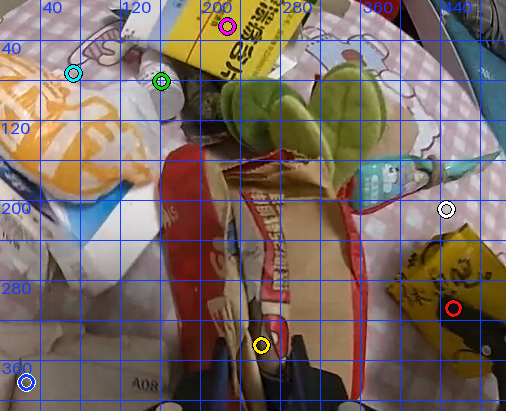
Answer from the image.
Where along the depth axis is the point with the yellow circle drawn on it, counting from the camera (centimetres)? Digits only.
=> 10
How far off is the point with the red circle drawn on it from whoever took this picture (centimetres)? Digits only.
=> 14
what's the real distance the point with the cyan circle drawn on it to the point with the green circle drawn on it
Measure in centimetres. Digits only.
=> 8
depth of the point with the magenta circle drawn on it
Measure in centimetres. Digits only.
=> 15
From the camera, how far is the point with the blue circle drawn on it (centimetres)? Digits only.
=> 11
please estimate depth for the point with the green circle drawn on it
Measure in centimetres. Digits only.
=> 16
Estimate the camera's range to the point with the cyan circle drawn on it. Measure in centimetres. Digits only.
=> 19
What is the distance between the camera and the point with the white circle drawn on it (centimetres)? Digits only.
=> 21
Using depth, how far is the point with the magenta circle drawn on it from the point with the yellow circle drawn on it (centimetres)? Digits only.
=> 15
